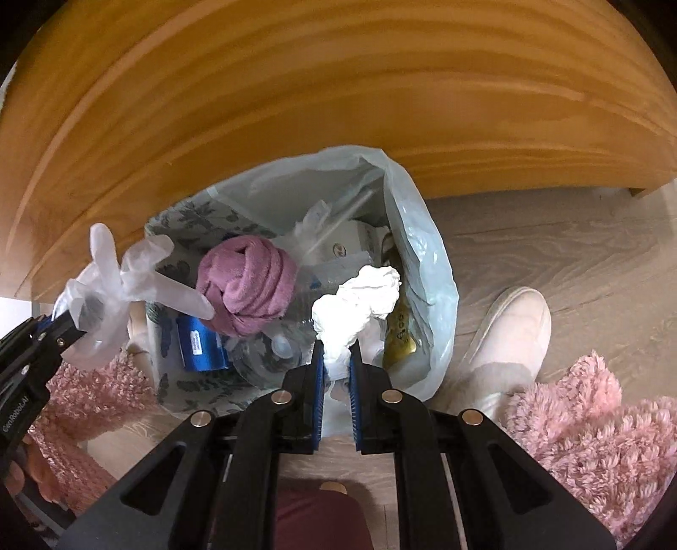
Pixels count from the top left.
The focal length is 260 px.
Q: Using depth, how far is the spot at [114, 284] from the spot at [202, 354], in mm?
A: Just about 137 millimetres.
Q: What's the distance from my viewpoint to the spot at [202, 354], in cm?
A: About 23.2 centimetres from the camera.
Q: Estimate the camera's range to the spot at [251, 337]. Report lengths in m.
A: 0.269 metres from the camera.
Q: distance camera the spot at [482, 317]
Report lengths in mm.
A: The depth is 327 millimetres.
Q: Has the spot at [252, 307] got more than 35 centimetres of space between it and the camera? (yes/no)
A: no
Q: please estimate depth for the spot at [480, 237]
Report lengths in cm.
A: About 34.0 centimetres.
